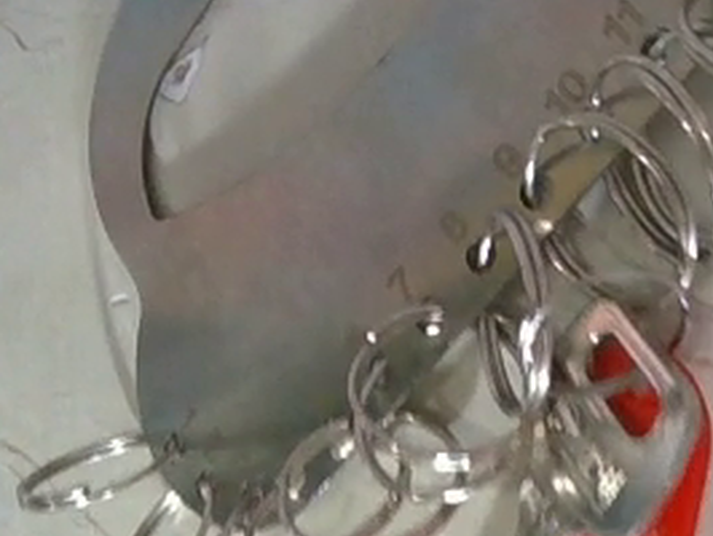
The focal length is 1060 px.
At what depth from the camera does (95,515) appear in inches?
6.73

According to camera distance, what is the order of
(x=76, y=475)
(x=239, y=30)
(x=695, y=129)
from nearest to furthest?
(x=695, y=129) → (x=239, y=30) → (x=76, y=475)

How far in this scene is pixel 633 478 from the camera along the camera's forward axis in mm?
104

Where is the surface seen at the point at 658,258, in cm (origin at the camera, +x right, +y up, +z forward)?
(3.3, 0.1, 11.3)

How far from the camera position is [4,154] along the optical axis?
18.7 centimetres

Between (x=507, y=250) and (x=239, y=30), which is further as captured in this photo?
(x=239, y=30)

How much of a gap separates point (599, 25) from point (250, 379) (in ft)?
0.223

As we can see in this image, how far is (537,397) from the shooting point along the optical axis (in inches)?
4.63

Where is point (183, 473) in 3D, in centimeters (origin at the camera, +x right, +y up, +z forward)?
(-2.5, -3.0, 15.9)

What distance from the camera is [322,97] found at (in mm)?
144

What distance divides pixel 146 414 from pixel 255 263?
32 millimetres

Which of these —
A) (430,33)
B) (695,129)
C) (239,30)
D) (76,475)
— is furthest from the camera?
(76,475)

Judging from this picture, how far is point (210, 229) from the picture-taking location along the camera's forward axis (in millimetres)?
156

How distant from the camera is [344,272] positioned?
14.1 cm

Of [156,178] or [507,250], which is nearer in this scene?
[507,250]

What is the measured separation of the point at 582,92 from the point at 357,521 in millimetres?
62

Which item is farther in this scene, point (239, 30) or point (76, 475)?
point (76, 475)

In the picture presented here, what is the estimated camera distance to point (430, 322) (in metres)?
0.131

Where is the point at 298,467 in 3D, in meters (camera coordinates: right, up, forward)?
(-0.008, -0.027, 0.145)

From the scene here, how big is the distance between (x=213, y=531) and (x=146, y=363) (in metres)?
0.028

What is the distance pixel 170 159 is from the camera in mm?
162

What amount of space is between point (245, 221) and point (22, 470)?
6.5 centimetres

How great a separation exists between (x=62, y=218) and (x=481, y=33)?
0.081 m
